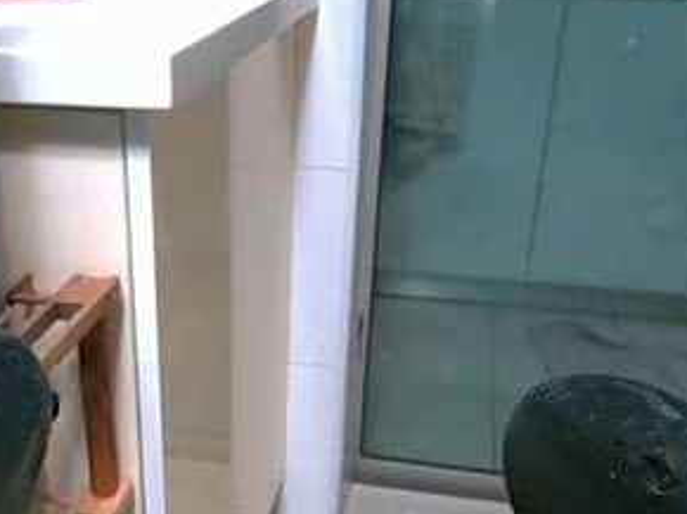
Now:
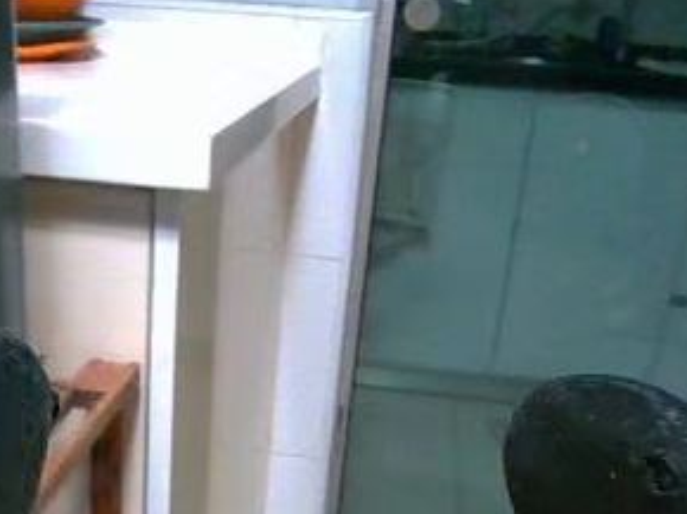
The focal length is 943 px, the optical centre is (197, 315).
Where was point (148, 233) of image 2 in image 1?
[120, 152]
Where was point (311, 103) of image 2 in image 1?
[308, 13]
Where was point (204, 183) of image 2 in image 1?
[167, 102]
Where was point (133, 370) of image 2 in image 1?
[114, 283]
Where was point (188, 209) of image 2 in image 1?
[156, 128]
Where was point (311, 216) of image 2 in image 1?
[320, 129]
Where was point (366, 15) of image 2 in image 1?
out of view
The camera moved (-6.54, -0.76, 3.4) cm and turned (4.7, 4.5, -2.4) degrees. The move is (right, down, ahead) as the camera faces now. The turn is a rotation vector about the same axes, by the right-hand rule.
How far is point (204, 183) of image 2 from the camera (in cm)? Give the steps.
Match in image 1: (167, 102)
Lens distortion: small
Corrected for the turn = (167, 102) rotated by (-4.7, -4.5, 2.4) degrees = (101, 179)
Disparity in x = 101 - 204 = -103 px
Pixels from centre = 101 - 197 = -96 px
Depth = (focal length * move right - pixels from centre * move ahead) / disparity = (943 * (-6.54) - (-96) * 3.4) / (-103) = (-6167.22 - (-326.4)) / (-103) = -5840.82 / (-103) = 56.7 cm
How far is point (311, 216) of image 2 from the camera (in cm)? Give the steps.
Match in image 1: (320, 129)
Lens distortion: small
Corrected for the turn = (320, 129) rotated by (-4.7, -4.5, 2.4) degrees = (250, 213)
Disparity in x = 250 - 311 = -61 px
Pixels from centre = 250 - 197 = 53 px
Depth = (focal length * move right - pixels from centre * move ahead) / disparity = (943 * (-6.54) - 53 * 3.4) / (-61) = (-6167.22 - 180.2) / (-61) = -6347.42 / (-61) = 104.1 cm
